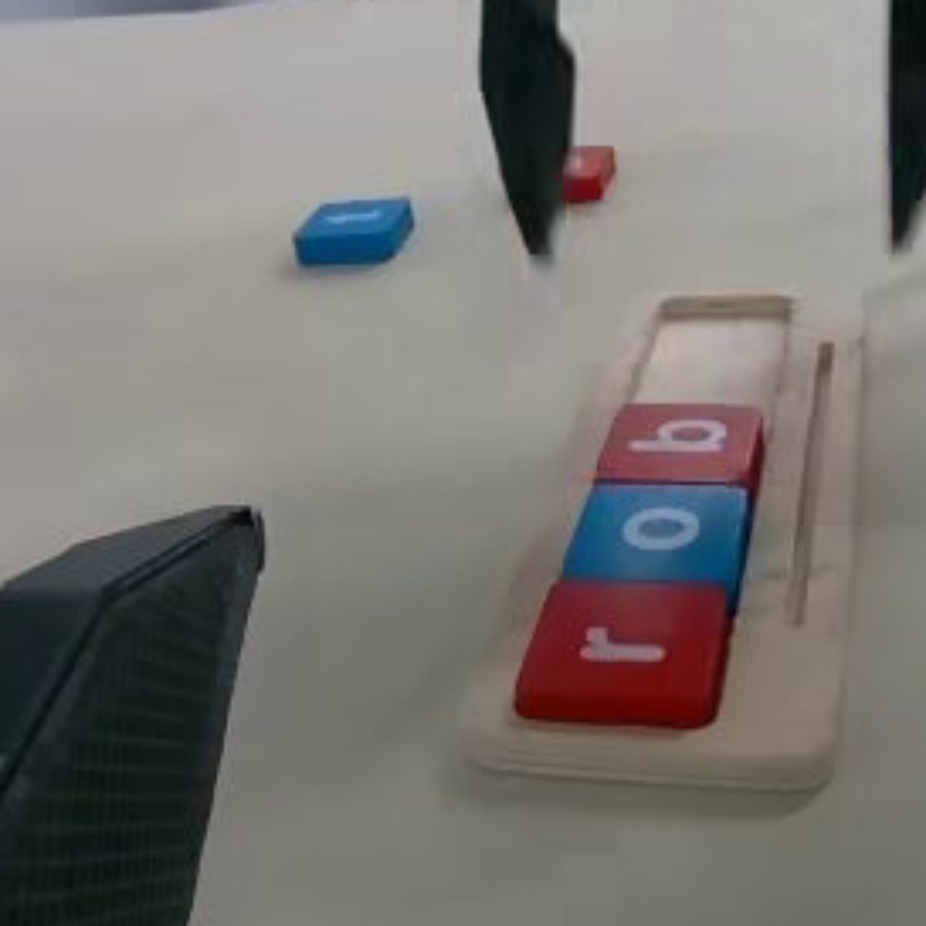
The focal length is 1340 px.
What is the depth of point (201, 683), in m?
0.090
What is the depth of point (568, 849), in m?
0.211
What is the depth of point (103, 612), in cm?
7.5
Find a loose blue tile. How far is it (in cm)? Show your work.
Location: (354, 228)
Endpoints: (292, 238), (407, 230)
Span in pixels = √((407 - 292)² + (238 - 230)²) = 115 px
True span ≈ 3.7 cm
Depth = focal length × true span / span in pixels = 1340 × 3.7 / 115 = 43.1 cm
